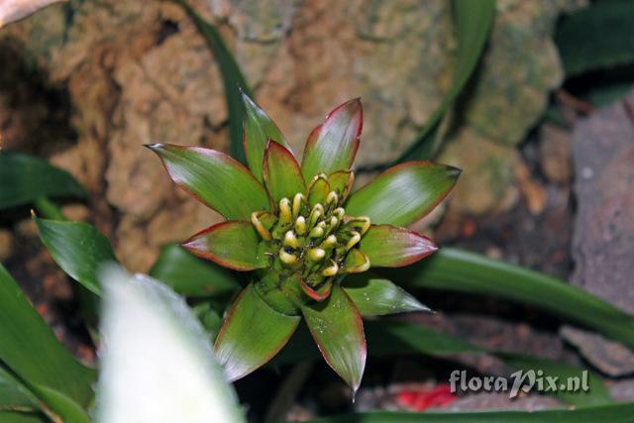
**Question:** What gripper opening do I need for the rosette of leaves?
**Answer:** 4.4 inches

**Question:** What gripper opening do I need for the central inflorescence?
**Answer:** 1.9 inches

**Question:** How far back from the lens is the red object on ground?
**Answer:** 23.5 inches

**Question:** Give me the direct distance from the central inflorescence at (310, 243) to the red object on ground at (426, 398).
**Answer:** 8.0 inches

